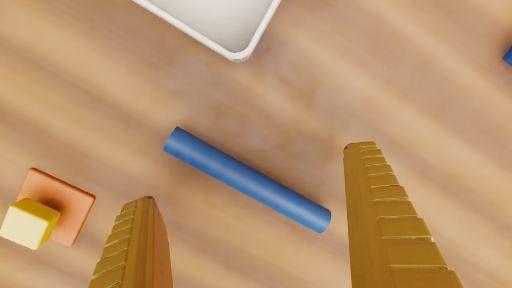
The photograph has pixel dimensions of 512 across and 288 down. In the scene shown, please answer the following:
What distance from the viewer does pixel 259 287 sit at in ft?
0.74

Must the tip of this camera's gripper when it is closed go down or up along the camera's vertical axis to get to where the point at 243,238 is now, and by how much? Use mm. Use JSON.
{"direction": "down", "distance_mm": 49}

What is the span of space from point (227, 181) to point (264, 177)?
0.03m

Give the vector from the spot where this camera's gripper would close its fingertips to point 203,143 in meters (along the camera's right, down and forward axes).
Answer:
(-0.034, -0.030, 0.010)

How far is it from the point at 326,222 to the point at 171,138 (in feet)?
0.41

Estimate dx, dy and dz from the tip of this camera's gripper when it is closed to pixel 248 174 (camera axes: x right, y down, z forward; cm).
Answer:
(-0.3, -0.8, 1.2)

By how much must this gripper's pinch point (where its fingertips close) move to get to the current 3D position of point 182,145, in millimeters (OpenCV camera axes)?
(-47, -28, 4)

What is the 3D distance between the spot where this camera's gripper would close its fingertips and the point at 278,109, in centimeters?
6.1

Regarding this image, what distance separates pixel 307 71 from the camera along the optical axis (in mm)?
180

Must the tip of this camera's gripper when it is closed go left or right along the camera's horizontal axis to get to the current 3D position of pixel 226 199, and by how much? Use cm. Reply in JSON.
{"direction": "left", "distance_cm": 2.1}

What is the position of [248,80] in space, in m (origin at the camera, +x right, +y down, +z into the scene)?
(-0.005, -0.045, 0.180)

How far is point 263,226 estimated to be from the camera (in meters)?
0.21

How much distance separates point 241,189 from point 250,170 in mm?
15

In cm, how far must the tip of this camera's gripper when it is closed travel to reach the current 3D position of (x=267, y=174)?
3.5

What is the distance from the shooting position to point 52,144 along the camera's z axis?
185mm

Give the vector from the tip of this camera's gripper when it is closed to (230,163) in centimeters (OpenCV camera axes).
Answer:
(-1.5, -1.6, 1.0)

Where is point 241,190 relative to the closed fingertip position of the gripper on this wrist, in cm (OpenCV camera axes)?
(-0.8, 0.4, 1.5)

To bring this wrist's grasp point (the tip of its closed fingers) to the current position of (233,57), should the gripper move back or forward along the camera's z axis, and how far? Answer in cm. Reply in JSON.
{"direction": "back", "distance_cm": 3.3}

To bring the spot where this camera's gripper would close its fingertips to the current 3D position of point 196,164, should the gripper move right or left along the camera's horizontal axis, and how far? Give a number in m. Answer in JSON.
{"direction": "left", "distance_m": 0.038}

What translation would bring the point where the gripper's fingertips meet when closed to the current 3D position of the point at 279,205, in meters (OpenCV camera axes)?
(0.019, 0.015, 0.016)
